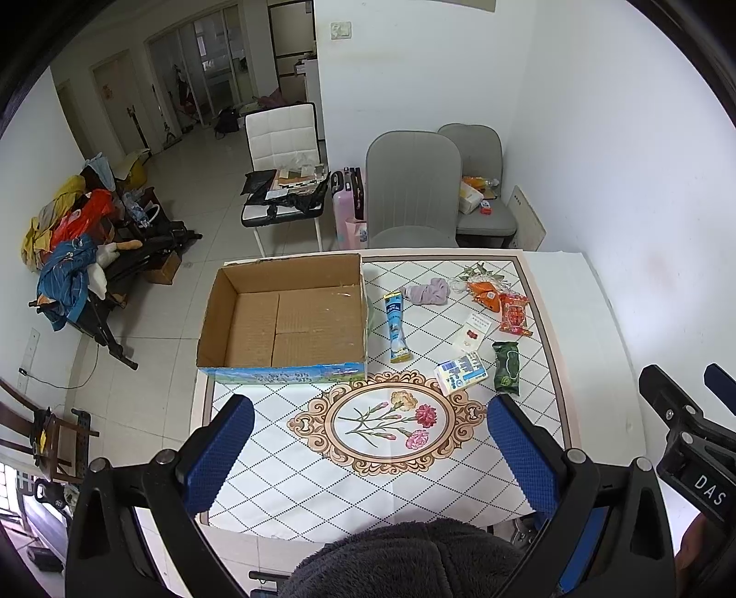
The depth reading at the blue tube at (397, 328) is 23.9 in.
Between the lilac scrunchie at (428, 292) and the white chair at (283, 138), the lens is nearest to the lilac scrunchie.
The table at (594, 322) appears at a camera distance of 25.1 in.
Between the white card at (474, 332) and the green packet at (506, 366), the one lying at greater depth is the white card.
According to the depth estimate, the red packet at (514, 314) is 24.6 in from the camera.
